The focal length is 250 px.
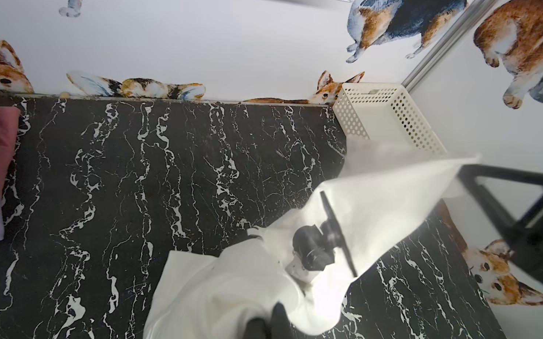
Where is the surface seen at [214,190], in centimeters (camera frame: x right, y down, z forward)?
(-12.5, 4.4, 53.4)

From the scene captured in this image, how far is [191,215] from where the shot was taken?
0.493m

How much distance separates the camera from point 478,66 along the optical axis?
643 millimetres

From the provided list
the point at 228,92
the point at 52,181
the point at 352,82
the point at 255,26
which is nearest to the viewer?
the point at 52,181

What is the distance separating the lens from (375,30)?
2.059 ft

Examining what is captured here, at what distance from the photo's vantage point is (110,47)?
501mm

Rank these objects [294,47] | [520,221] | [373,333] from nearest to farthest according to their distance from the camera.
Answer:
[520,221] → [373,333] → [294,47]

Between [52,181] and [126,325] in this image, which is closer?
[126,325]

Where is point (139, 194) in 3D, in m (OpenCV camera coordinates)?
(-0.261, 0.048, 0.483)

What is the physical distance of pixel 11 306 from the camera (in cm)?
35.2

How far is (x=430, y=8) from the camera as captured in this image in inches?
24.13

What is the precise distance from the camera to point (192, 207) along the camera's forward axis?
1.646 ft

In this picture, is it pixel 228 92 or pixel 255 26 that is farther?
pixel 228 92

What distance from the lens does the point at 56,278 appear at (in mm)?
383

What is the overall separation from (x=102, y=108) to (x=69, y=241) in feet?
0.925

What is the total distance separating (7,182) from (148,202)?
0.234 m

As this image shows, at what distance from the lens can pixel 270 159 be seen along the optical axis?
2.026 ft

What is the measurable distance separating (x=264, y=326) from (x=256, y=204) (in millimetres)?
468

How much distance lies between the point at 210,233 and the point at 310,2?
0.493m

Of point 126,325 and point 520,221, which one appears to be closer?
point 520,221

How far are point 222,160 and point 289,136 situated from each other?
0.199m

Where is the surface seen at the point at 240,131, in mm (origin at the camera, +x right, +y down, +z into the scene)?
(-79, -91, 634)

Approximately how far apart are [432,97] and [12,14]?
3.221 ft
